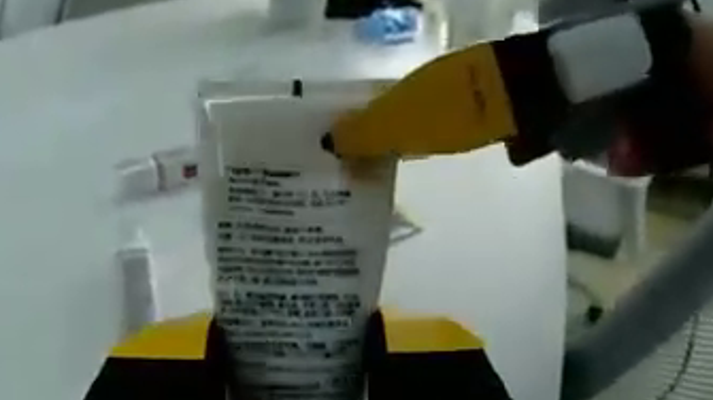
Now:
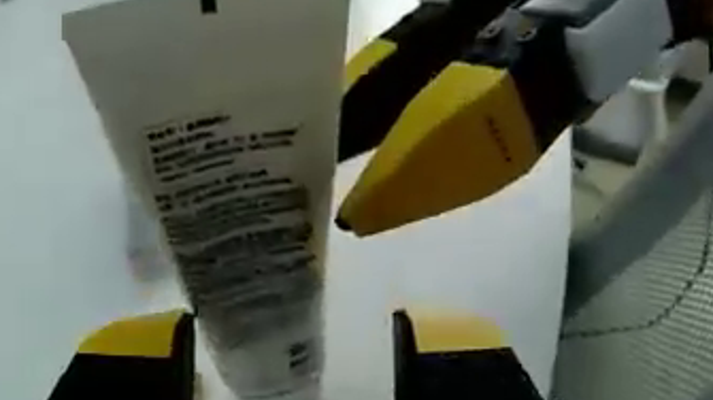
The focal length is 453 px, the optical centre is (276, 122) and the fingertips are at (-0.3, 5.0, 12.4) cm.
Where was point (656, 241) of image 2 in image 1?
[649, 353]
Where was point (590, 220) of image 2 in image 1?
[581, 317]
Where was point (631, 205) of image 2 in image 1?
[630, 320]
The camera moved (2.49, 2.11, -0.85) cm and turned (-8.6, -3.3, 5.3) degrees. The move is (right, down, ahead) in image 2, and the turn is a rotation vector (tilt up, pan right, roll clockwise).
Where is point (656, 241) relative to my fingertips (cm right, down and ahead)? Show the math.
In image 1: (649, 353)
Lens distortion: too large to triangulate
Depth by eye ~ 17.9 cm
Right of the camera ~ 21.2 cm
Down from the camera ~ 6.6 cm
Offset = (right, down, depth) - fingertips = (21.2, 6.6, 17.9) - (-0.3, 5.0, 12.4) = (21.5, 1.6, 5.5) cm
If I closed now, would that point be between the fingertips? no
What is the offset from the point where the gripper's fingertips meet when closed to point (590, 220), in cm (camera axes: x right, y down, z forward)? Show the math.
In image 1: (581, 317)
Lens distortion: too large to triangulate
Depth by eye ~ 23.6 cm
Right of the camera ~ 20.3 cm
Down from the camera ~ 6.3 cm
Offset = (right, down, depth) - fingertips = (20.3, 6.3, 23.6) - (-0.3, 5.0, 12.4) = (20.6, 1.3, 11.2) cm
If I closed now, would that point be between the fingertips? no
